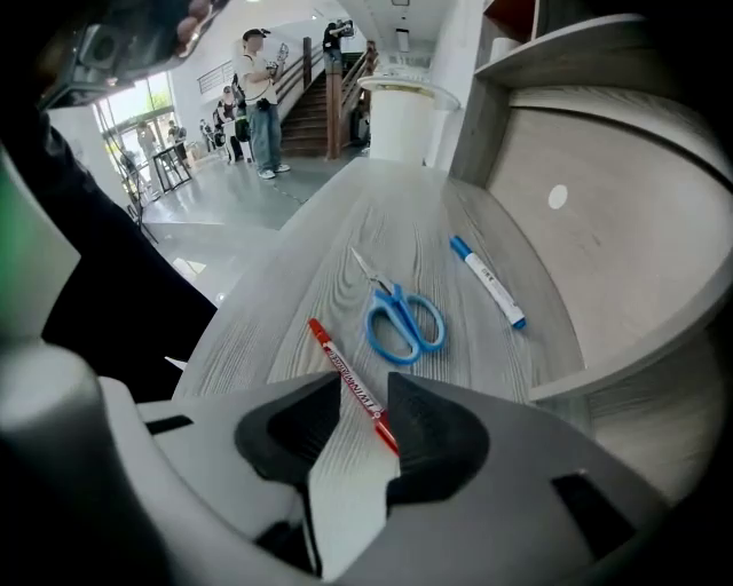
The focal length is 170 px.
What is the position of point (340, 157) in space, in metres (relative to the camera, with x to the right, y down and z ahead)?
(-0.353, -1.935, 2.148)

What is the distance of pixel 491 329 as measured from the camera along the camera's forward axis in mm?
156

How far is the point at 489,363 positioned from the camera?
134 millimetres

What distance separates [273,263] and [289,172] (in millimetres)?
2164

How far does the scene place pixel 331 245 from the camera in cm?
21.9

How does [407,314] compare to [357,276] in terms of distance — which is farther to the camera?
[357,276]

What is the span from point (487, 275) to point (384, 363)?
16.4cm

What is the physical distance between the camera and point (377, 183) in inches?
14.44

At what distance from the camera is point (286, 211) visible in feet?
3.717

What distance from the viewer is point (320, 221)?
0.832 ft

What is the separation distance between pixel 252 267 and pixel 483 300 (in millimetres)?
281

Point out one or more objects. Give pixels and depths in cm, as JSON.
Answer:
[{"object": "blue marker", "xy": [488, 279], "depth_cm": 18.3}, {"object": "red pen", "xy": [354, 386], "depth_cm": 11.8}]

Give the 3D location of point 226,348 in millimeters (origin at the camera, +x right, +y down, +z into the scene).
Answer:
(-128, 55, 129)

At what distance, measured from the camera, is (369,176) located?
0.395 meters

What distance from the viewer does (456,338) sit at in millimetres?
149

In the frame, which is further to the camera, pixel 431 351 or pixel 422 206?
pixel 422 206

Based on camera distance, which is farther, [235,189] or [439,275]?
[235,189]

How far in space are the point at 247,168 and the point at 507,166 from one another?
298.8 cm
